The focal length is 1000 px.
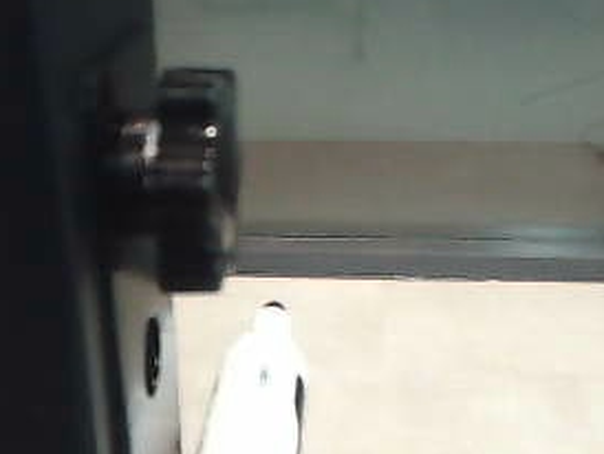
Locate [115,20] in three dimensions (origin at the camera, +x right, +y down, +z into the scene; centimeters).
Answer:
(-1.7, -1.8, 8.9)

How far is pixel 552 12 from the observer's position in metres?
1.723

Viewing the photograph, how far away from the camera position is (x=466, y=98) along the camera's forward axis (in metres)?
1.796

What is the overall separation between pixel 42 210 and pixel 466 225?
6.113 ft

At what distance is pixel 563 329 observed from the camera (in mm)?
1791

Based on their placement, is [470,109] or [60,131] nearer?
[60,131]

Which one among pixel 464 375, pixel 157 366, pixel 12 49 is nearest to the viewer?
pixel 12 49

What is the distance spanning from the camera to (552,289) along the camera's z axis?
1927 mm

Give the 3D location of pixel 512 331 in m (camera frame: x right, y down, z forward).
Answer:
(0.372, 0.185, 1.780)

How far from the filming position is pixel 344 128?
1829 millimetres

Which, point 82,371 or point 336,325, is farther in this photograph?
point 336,325

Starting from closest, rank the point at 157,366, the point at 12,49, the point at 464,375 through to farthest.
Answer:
the point at 12,49 < the point at 157,366 < the point at 464,375

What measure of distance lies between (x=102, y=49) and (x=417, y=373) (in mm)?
1607

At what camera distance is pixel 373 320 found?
1.807 metres

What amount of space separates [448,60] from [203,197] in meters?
1.722

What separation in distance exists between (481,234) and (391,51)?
1.334 feet

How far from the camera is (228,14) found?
173.7 cm

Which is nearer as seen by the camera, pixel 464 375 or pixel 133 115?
pixel 133 115

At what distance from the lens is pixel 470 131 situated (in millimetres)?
1825

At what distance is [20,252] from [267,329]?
0.084 m

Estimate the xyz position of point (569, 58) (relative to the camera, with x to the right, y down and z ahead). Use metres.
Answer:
(0.467, -0.294, 1.760)

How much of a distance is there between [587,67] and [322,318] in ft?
2.111

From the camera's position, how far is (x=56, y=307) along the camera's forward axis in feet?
0.278
